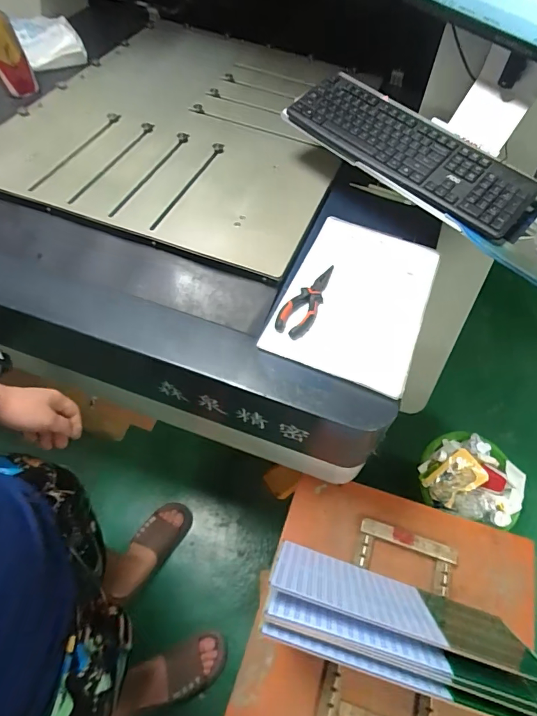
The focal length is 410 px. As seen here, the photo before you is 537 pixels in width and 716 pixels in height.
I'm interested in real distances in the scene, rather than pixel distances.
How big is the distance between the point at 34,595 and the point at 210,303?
0.44m

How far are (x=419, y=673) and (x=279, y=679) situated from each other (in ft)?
0.91

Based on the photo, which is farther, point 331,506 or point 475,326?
point 475,326

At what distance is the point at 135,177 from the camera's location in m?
0.83

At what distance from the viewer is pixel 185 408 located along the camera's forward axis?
74.6cm

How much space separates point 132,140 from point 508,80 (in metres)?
0.73

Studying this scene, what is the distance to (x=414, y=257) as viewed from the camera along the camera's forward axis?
692 millimetres

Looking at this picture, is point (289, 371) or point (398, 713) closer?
point (289, 371)

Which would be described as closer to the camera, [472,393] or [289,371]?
[289,371]

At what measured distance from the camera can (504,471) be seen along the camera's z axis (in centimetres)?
108.3

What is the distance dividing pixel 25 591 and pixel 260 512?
3.466 feet

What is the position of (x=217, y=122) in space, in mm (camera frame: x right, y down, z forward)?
(-109, -528, 900)

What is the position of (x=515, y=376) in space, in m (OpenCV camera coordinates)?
(0.974, 0.066, 1.520)

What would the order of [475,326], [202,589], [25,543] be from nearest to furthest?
[25,543] → [202,589] → [475,326]

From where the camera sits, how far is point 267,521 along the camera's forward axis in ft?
4.39

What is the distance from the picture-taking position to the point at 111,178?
82.4 cm

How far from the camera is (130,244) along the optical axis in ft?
2.42

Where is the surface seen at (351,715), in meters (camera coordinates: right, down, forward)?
(0.137, 0.552, 0.681)

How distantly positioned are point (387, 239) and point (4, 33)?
872 millimetres

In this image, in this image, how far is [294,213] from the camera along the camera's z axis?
733mm

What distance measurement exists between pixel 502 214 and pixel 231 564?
1.17 metres

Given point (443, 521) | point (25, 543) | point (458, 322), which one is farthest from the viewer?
point (458, 322)

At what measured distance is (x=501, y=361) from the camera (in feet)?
5.10
